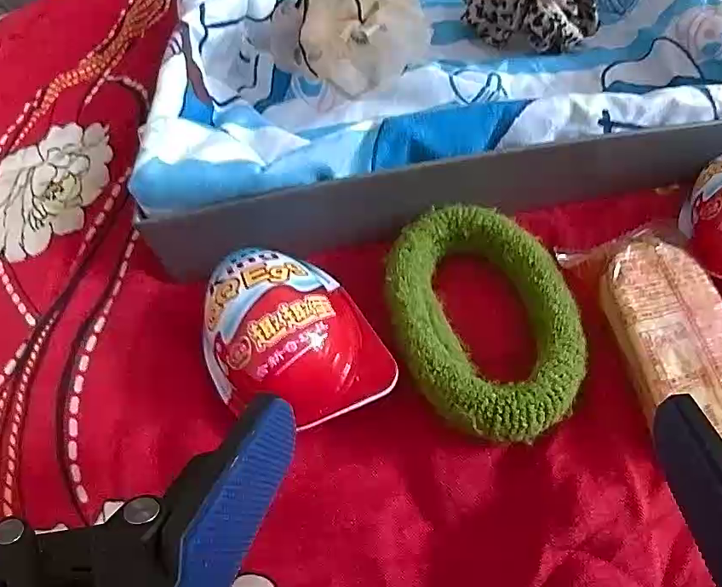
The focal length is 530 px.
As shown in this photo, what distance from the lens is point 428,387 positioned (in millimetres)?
156

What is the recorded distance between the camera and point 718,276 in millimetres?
158

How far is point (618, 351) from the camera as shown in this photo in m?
0.16

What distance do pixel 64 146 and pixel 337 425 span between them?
220mm

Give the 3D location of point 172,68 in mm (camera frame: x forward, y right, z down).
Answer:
(216, -91, -99)

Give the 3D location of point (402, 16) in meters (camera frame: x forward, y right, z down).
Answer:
(0.237, 0.015, -0.137)

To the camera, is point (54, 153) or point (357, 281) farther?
point (54, 153)

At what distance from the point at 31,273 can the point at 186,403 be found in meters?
0.11

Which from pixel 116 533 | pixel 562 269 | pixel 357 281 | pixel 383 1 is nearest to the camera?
pixel 116 533

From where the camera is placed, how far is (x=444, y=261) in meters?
0.20

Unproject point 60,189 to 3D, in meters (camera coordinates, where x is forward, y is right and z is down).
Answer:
(0.237, -0.158, -0.049)

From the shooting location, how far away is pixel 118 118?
10.39 inches

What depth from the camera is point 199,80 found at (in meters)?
0.23

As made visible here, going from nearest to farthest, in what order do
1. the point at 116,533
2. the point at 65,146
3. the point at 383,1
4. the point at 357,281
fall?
1. the point at 116,533
2. the point at 357,281
3. the point at 383,1
4. the point at 65,146

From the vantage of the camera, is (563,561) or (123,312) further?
(123,312)

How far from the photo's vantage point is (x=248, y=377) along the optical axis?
152mm

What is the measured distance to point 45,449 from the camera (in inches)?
6.77

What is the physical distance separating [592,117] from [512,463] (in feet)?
0.41

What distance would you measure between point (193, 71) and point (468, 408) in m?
0.20

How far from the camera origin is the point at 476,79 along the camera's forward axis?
24.3 centimetres

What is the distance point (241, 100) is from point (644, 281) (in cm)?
20.5

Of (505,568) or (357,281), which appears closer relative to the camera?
(505,568)

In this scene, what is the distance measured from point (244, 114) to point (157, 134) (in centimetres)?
6.4
